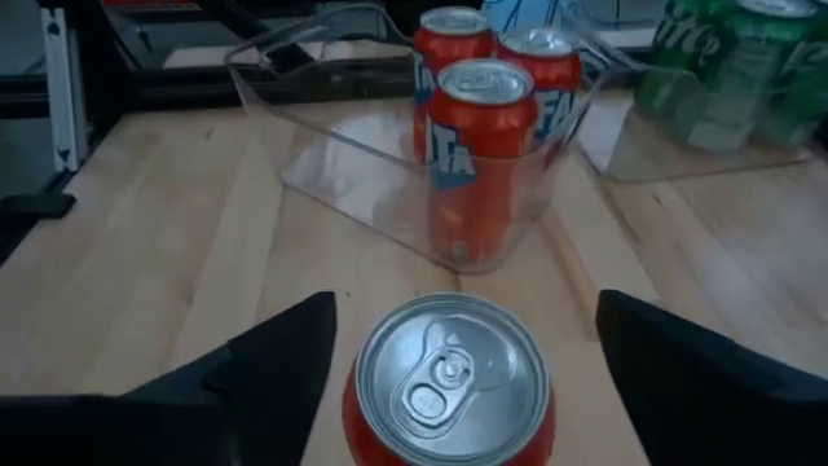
Q: I need to line up with the green can located at 766,27. How far sideways? Measure in centimetres.
A: right by 25.8
Q: how much sideways and how much vertical for the gripper to target the red soda can located at 449,400
Measure in centimetres.
A: left by 0.2 and down by 2.5
Q: How far in front of the end effector tip, along its axis, is the green can located at 766,27? Measure in centimetres.
A: 26.4
Q: Up or down relative to the camera picture to get the arm pointing at the green can located at 766,27?
A: up
